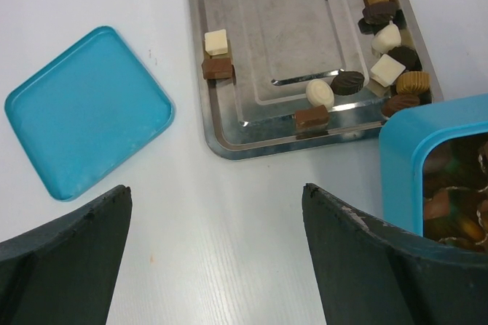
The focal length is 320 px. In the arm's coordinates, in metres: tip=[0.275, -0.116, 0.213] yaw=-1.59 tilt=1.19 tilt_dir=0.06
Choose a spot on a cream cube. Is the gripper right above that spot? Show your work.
Cream cube: pixel (215, 38)
Where the gripper would land: (252, 223)
Offset right in the picture ≈ -0.035 m
Offset up in the picture ≈ 0.222 m
Picture right, in the arm's axes = (cos(yaw), sin(yaw)) = (cos(-1.59), sin(-1.59)) = (-0.019, -1.000)
Picture up, in the arm's axes = (-sin(yaw), cos(yaw)) = (1.000, -0.019)
Move = offset right * picture right + offset up * picture up = -0.035 * (-0.019, -1.000) + 0.222 * (1.000, -0.019) = (0.223, 0.031) m
Target = tip + move = (0.275, -0.116) + (0.223, 0.031) = (0.498, -0.085) m
Length of the move = sqrt(0.223^2 + 0.031^2) = 0.225 m
Lined up (within 0.02 m)? 0.225 >= 0.02, so no
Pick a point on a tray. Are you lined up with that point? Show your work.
Tray: pixel (89, 110)
Where the gripper would land: (252, 223)
Offset right in the picture ≈ -0.207 m
Offset up in the picture ≈ 0.147 m
Picture right, in the arm's axes = (cos(yaw), sin(yaw)) = (cos(-1.59), sin(-1.59)) = (-0.019, -1.000)
Picture up, in the arm's axes = (-sin(yaw), cos(yaw)) = (1.000, -0.019)
Move = offset right * picture right + offset up * picture up = -0.207 * (-0.019, -1.000) + 0.147 * (1.000, -0.019) = (0.151, 0.204) m
Target = tip + move = (0.275, -0.116) + (0.151, 0.204) = (0.426, 0.088) m
Length of the move = sqrt(0.151^2 + 0.204^2) = 0.254 m
Lined up (within 0.02 m)? 0.254 >= 0.02, so no
